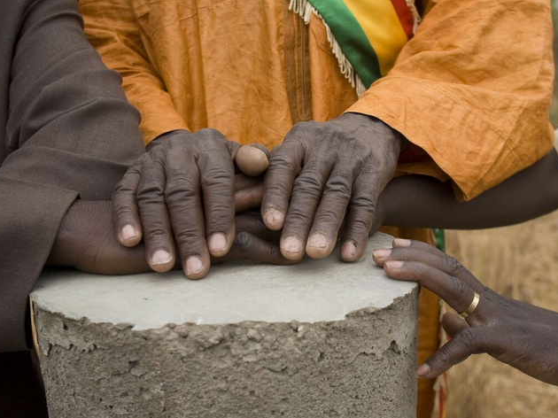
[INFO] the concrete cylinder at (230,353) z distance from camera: 70 centimetres
